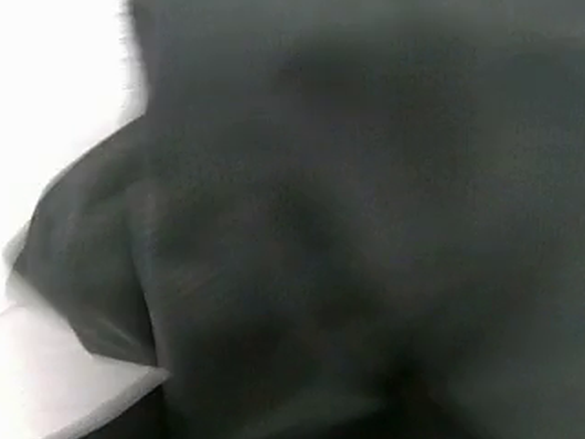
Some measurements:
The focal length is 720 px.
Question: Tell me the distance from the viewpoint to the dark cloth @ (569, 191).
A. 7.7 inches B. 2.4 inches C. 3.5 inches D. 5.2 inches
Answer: D

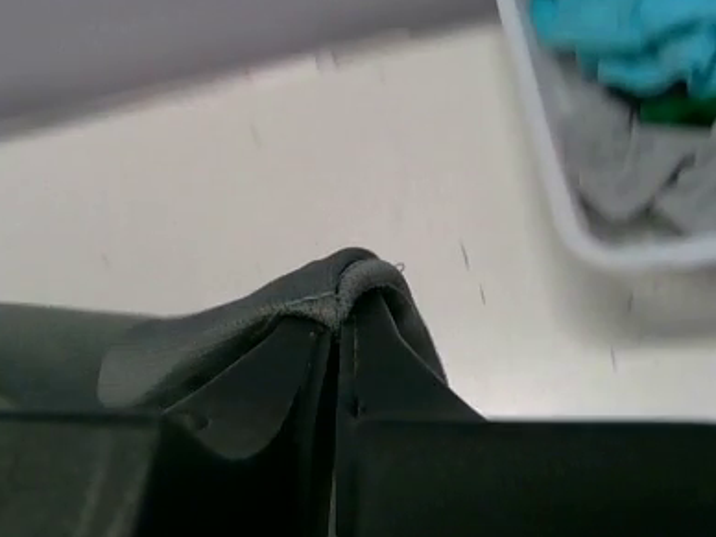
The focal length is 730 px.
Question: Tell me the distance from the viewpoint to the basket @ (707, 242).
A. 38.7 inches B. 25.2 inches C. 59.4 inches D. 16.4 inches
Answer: D

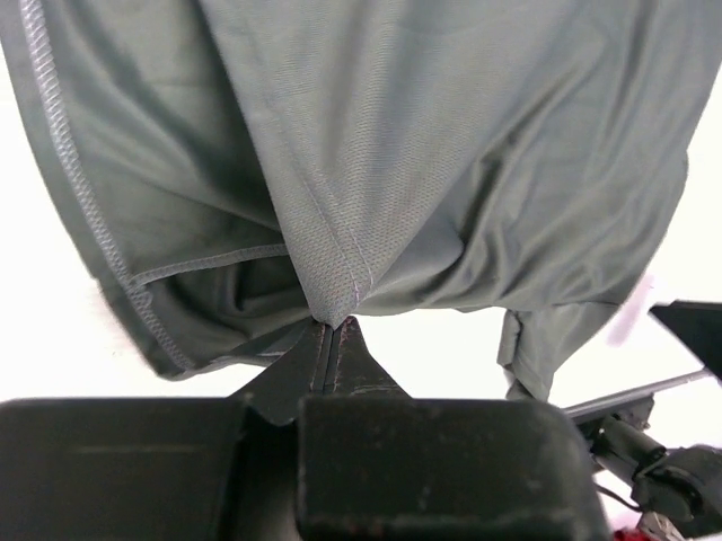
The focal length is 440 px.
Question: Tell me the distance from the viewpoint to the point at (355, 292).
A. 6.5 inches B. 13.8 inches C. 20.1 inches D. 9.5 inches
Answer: A

